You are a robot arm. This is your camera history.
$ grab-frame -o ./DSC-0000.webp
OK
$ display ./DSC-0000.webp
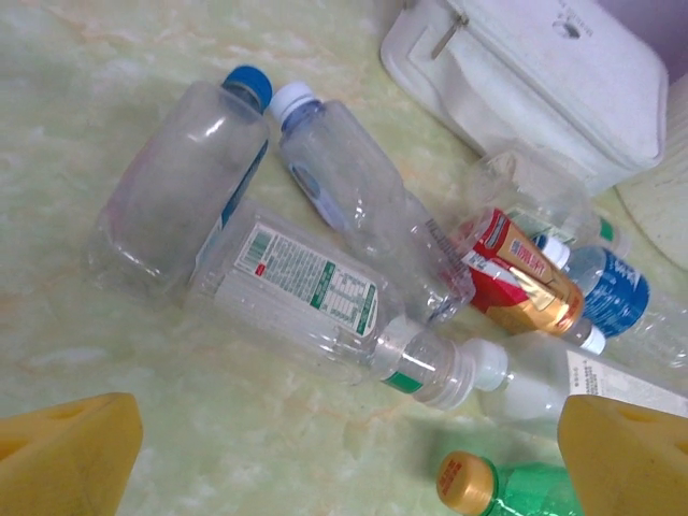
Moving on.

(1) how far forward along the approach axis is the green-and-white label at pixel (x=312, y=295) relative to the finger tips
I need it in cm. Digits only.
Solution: 9.7
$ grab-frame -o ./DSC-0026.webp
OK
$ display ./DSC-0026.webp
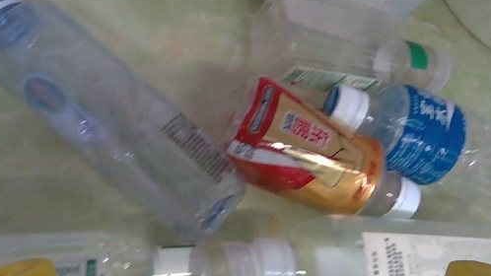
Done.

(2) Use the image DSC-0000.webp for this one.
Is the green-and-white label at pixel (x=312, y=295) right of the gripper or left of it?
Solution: left
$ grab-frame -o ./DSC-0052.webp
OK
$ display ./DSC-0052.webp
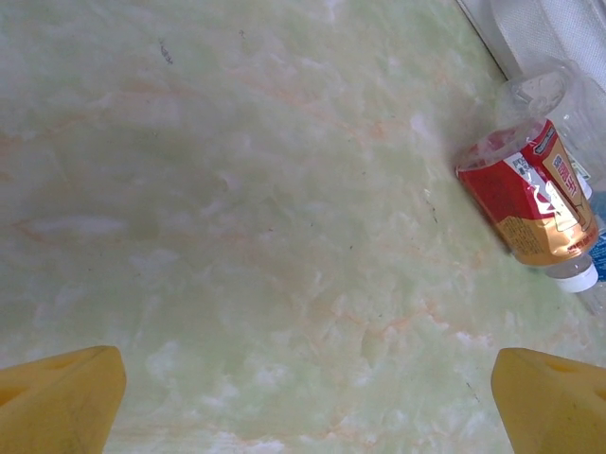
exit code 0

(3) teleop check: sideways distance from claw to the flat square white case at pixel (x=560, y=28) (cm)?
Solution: right by 19.2
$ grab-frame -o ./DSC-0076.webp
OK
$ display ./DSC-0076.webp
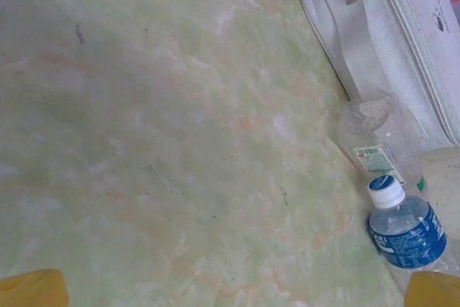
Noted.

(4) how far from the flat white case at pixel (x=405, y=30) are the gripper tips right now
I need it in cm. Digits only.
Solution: 32.2
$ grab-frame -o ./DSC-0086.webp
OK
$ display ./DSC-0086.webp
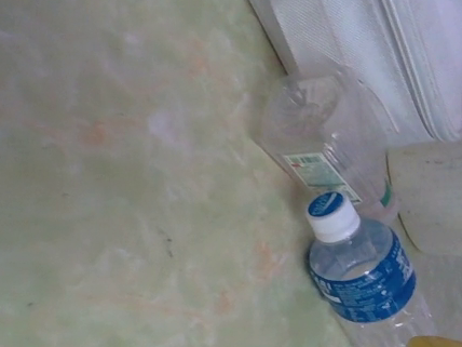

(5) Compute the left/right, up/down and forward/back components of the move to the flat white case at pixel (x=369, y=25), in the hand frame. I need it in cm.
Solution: right by 11.2, then up by 3.7, then forward by 22.1
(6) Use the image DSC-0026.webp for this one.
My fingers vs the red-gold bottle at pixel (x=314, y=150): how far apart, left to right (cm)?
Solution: right by 3.6
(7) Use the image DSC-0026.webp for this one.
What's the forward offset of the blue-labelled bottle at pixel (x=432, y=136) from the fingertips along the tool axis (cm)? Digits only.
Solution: 15.2
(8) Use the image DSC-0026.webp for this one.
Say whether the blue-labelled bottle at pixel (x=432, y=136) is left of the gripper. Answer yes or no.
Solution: no
